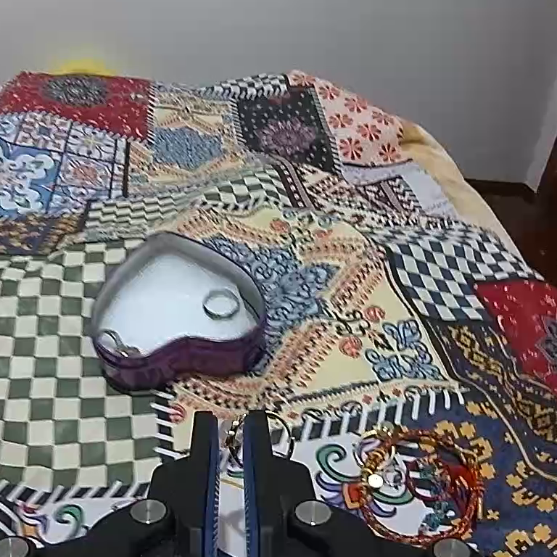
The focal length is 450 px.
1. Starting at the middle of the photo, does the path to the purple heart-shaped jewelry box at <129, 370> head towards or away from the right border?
away from
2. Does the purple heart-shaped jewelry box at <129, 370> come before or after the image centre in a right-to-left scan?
after
